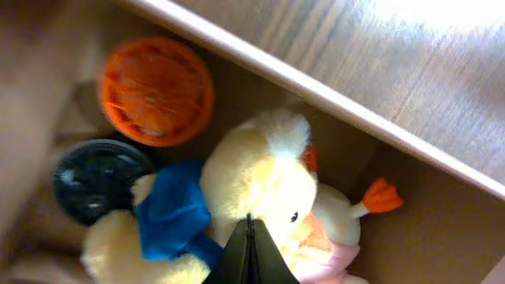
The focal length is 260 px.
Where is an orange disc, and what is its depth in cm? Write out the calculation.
Position in the image: (156, 81)
Edge pixels: (101, 91), (213, 91)
Size in pixels = 213 - 101 = 112 px
Real size ≈ 5.2 cm
Distance from the camera = focal length · real size / size in pixels = 260 · 5.2 / 112 = 12.1 cm
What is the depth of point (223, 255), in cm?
6.7
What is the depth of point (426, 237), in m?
0.119
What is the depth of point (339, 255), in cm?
13.6
